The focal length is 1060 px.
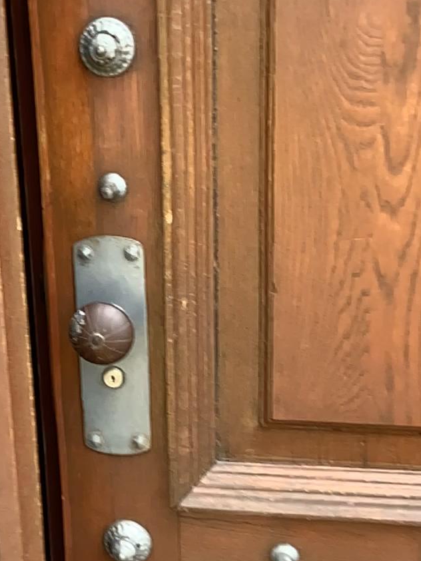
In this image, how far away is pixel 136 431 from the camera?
1.27m

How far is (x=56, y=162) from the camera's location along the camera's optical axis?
47.0 inches

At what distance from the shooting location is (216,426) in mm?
1282

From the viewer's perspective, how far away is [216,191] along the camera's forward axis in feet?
3.95

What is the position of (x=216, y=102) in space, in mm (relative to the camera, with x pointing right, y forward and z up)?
(6, 1175, 195)

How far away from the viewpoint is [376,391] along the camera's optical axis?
1.23 meters

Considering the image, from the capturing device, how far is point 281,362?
4.07 ft

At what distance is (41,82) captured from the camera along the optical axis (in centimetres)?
117

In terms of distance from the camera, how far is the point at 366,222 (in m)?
1.18

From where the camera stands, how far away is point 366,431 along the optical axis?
1.27 metres

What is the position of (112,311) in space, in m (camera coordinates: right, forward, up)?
(-0.11, 1.22, -0.04)
